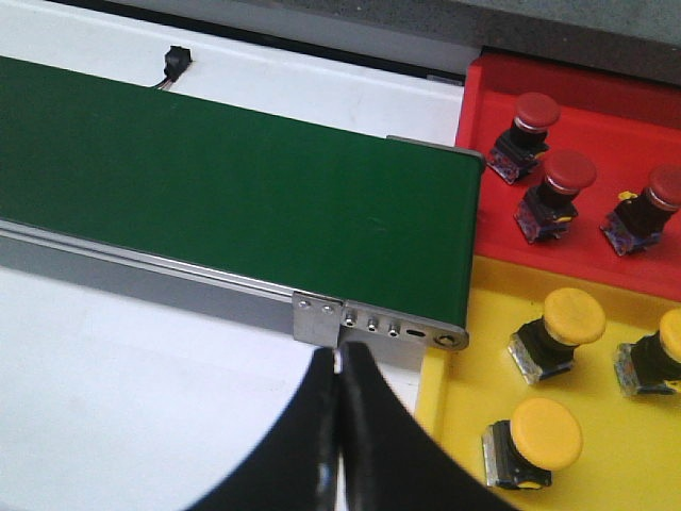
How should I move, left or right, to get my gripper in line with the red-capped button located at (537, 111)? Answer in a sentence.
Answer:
Horizontally, the red-capped button located at (537, 111) is offset from the gripper to the right.
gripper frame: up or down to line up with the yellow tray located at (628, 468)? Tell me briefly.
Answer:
You'd move down.
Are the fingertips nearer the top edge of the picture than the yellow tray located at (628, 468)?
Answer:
Yes.
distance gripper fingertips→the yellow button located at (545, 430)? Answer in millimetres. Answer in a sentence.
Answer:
From the end effector fingertips to the yellow button located at (545, 430) it is 208 millimetres.
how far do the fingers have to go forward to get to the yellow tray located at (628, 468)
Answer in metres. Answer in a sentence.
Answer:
Ignoring sideways offset, the yellow tray located at (628, 468) is ahead of the fingertips along the approach axis by 0.174 metres.
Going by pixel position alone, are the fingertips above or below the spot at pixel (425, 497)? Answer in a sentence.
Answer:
In the shot, the fingertips are above the spot at pixel (425, 497).
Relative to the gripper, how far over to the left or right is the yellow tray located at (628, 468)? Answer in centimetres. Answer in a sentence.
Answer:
The side offset from the fingertips to the yellow tray located at (628, 468) works out to 18.5 centimetres to the right.
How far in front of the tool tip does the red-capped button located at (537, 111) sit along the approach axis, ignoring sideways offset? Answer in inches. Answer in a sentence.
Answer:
Looking down the gripper's axis, the fingertips are behind the red-capped button located at (537, 111) by 13.4 inches.
